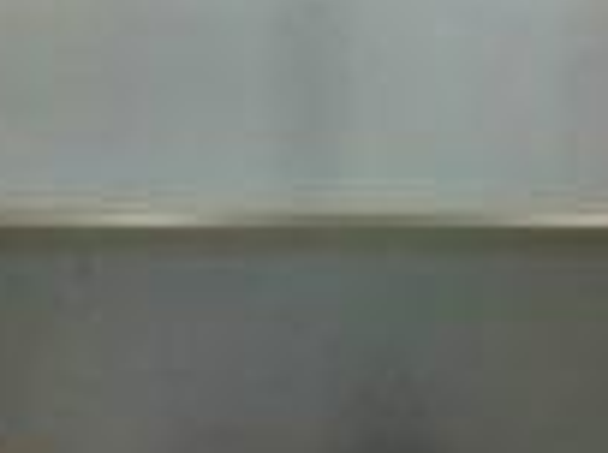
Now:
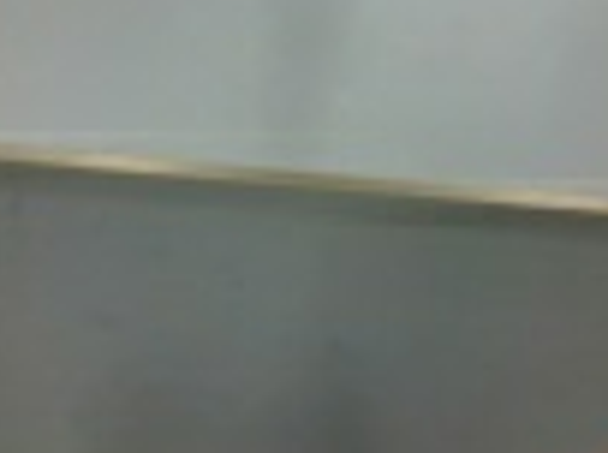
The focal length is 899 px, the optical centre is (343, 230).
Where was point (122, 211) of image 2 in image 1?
[183, 264]
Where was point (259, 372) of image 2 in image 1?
[324, 410]
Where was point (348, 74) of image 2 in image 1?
[393, 115]
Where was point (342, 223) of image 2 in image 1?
[395, 258]
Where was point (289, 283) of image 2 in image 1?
[347, 320]
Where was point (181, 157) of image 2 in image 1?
[238, 208]
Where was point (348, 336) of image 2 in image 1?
[409, 368]
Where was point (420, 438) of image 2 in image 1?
out of view
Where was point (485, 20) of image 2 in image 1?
[521, 53]
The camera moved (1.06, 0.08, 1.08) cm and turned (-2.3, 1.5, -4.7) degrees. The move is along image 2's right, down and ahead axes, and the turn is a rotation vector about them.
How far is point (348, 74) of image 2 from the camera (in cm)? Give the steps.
Match in image 1: (393, 115)
Lens distortion: small
With the camera's turn undone = (393, 115) rotated by (2.3, -1.5, 4.7) degrees = (380, 82)
Disparity in x = 380 - 348 = 32 px
Pixels from centre = 380 - 343 = 37 px
Depth = (focal length * move right - pixels from centre * move ahead) / disparity = (899 * 1.06 - 37 * 1.08) / 32 = (952.94 - 39.96) / 32 = 912.98 / 32 = 28.5 cm
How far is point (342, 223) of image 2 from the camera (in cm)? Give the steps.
Match in image 1: (395, 258)
Lens distortion: small
With the camera's turn undone = (395, 258) rotated by (2.3, -1.5, 4.7) degrees = (370, 225)
Disparity in x = 370 - 342 = 28 px
Pixels from centre = 370 - 343 = 27 px
Depth = (focal length * move right - pixels from centre * move ahead) / disparity = (899 * 1.06 - 27 * 1.08) / 28 = (952.94 - 29.16) / 28 = 923.78 / 28 = 33.0 cm
